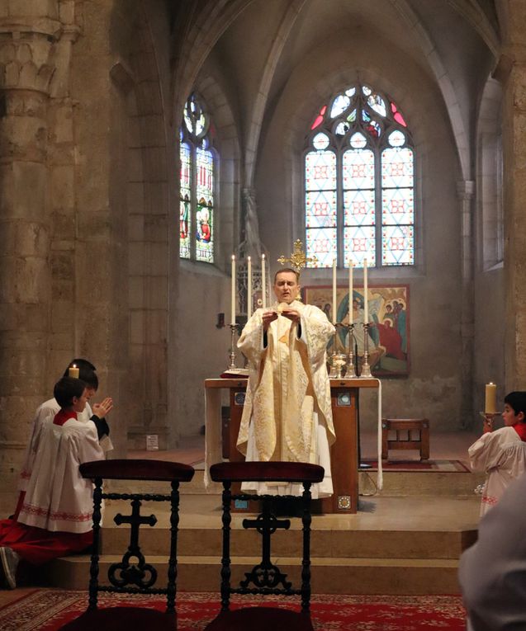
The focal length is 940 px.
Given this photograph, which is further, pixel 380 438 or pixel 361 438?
pixel 361 438

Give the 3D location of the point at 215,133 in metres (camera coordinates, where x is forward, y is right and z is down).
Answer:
(18.58, -0.95, -3.60)

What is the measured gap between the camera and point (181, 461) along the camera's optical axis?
11.9m

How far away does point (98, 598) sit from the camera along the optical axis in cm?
623

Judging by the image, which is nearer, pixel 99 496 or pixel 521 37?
pixel 99 496

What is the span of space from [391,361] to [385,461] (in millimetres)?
7313

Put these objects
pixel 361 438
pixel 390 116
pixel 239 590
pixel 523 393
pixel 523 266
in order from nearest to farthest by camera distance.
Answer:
1. pixel 239 590
2. pixel 523 393
3. pixel 523 266
4. pixel 361 438
5. pixel 390 116

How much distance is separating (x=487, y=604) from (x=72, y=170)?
347 inches

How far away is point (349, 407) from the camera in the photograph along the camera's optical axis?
8.01m

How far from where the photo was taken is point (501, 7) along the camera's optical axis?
10336 millimetres

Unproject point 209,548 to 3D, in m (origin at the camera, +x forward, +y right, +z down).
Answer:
(7.08, -0.40, 1.76)

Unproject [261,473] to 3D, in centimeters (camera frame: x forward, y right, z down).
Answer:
(475, -1, 80)

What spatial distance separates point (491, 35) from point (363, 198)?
6.68 m

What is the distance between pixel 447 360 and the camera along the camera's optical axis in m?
18.8

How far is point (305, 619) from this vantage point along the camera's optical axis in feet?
14.6

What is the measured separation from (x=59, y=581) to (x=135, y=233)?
8524 millimetres

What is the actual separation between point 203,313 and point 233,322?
31.8 ft

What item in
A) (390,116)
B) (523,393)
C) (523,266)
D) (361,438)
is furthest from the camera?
(390,116)

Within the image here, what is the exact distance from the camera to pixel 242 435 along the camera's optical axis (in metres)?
7.79

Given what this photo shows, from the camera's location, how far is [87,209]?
9680 millimetres

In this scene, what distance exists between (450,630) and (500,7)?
7.40 metres

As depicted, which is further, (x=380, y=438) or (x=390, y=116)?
(x=390, y=116)

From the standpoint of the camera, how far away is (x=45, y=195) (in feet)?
31.6
